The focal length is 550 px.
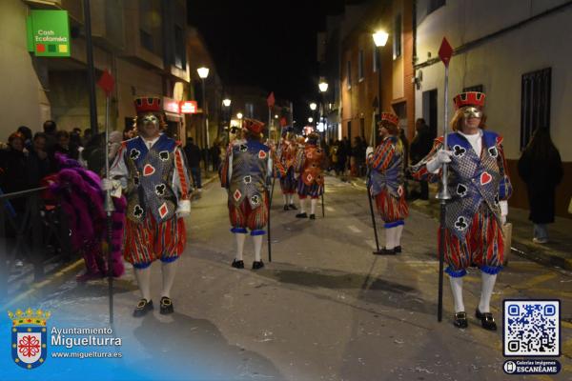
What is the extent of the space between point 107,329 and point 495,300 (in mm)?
3867

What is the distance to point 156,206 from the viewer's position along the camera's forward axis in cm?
514

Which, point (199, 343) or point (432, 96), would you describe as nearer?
point (199, 343)

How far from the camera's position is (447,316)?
5234mm

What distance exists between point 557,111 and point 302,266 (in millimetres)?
6564

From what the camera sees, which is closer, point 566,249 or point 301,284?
point 301,284

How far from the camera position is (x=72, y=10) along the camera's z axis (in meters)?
14.4

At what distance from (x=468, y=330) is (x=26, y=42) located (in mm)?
11397

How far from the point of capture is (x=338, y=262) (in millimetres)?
7594

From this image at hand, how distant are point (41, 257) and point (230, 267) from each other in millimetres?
2310

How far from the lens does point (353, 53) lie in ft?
112

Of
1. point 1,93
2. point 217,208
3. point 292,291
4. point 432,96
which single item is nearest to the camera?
point 292,291

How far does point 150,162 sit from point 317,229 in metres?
5.70

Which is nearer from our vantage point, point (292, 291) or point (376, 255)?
point (292, 291)

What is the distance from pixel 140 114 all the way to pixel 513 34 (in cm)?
1007

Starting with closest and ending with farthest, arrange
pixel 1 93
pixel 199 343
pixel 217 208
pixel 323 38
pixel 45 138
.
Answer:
pixel 199 343 → pixel 45 138 → pixel 1 93 → pixel 217 208 → pixel 323 38

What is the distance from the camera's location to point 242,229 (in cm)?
712

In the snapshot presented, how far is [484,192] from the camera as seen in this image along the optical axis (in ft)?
15.6

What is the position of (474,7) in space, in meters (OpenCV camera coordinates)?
(4.93, -4.81, 14.54)

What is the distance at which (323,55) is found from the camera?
55.7 metres

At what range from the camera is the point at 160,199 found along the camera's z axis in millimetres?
5168

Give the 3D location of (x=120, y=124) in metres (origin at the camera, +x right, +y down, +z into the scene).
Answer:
(-5.93, -2.38, 19.89)

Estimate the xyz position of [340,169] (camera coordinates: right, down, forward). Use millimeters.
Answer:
(2645, -1035, 26766)
